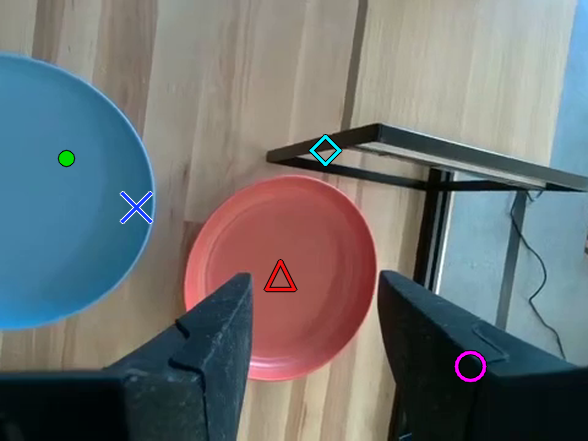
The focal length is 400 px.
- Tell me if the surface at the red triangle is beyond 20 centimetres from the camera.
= Yes.
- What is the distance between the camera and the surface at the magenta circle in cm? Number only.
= 6.5
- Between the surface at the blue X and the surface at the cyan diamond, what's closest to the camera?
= surface at the cyan diamond
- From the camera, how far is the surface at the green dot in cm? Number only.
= 31.6
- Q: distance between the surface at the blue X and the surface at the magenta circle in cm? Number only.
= 30.6
